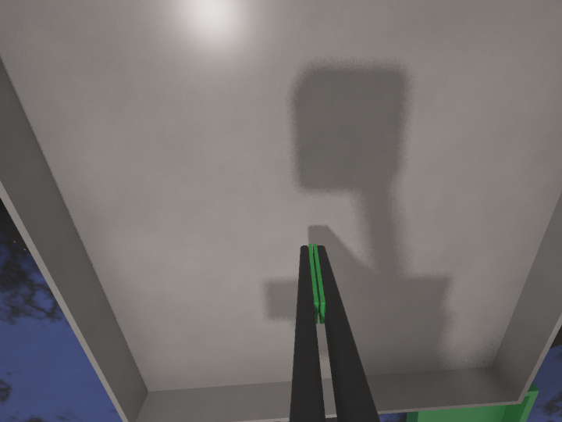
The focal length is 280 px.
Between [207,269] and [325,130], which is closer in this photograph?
[325,130]

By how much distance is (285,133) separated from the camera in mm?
127

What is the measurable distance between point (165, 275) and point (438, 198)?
0.15 meters

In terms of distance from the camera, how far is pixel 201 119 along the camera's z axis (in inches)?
4.86

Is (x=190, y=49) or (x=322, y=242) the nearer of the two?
(x=190, y=49)

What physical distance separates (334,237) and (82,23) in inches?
5.55

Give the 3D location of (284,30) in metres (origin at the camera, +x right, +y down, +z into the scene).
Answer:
(0.001, -0.070, 0.110)

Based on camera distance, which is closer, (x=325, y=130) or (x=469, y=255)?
(x=325, y=130)

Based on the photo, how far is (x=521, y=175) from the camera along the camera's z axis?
140 mm

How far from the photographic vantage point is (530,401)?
204 mm

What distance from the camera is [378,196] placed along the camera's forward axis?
14.2 cm

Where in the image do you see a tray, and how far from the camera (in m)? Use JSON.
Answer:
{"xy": [277, 155], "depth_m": 0.131}

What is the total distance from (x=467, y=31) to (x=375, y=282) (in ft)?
0.41

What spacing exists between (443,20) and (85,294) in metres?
0.21

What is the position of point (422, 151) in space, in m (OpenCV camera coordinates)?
(0.066, -0.028, 0.133)

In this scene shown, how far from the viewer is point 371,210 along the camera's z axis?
0.15 meters

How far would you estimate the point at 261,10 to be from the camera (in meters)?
0.11

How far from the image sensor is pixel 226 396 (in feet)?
0.65
